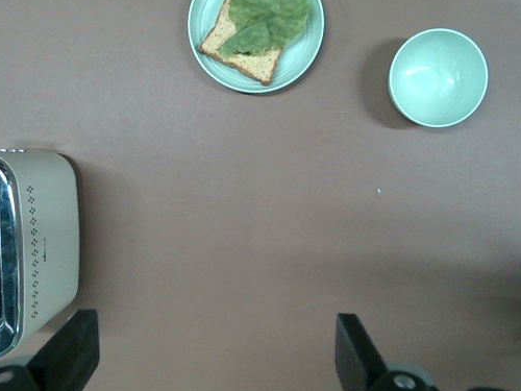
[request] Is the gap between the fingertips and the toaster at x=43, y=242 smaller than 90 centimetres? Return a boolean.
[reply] true
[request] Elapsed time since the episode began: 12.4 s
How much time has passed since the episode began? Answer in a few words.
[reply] 12.4 seconds
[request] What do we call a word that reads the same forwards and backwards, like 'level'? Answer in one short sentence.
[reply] It is called a palindrome.
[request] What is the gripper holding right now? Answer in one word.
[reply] Nothing
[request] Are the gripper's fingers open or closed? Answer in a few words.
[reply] They are open
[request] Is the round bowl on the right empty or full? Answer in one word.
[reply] Empty
